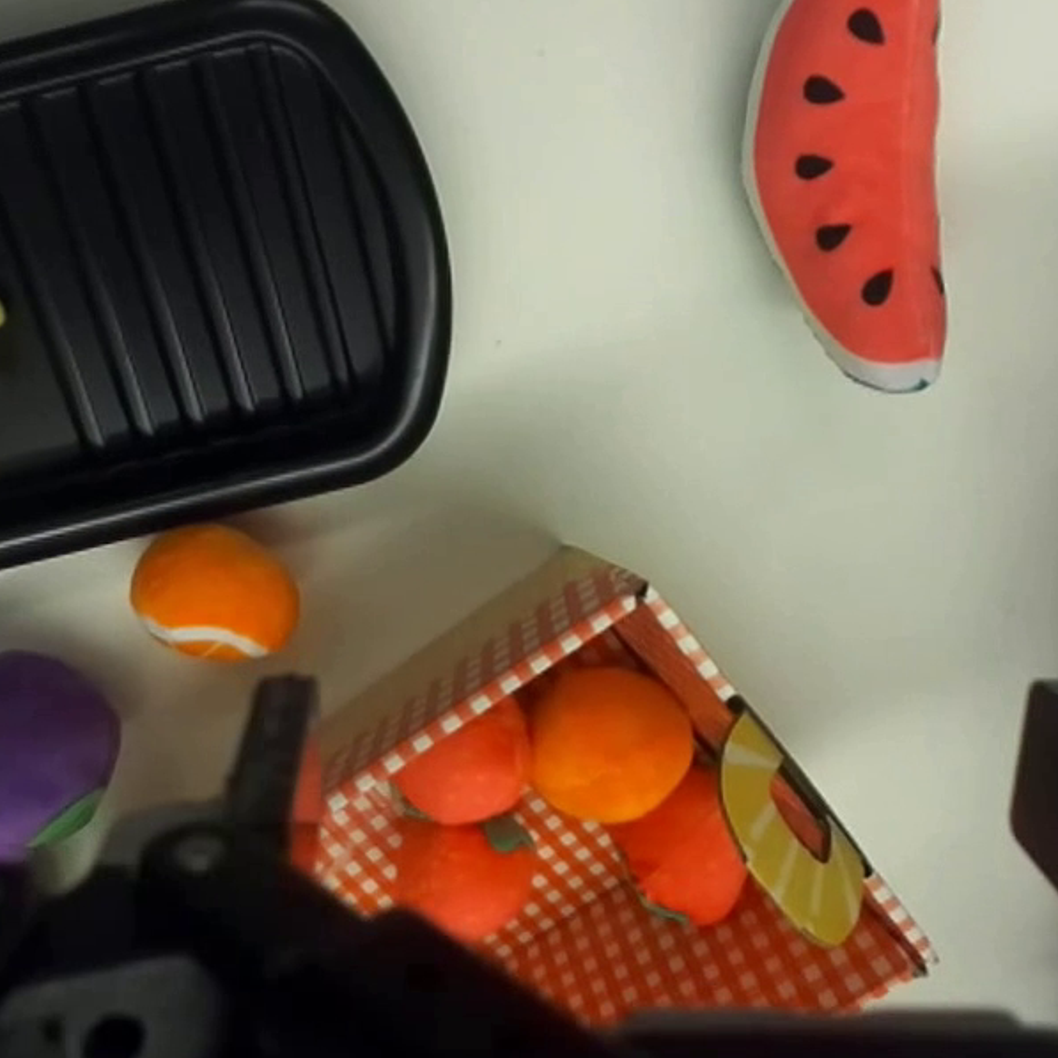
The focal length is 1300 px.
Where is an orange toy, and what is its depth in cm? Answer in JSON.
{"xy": [612, 745], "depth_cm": 44.5}
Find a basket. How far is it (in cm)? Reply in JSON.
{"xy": [497, 674], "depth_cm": 38.5}
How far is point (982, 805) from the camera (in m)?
0.535
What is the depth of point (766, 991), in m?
0.458
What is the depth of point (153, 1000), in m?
0.114
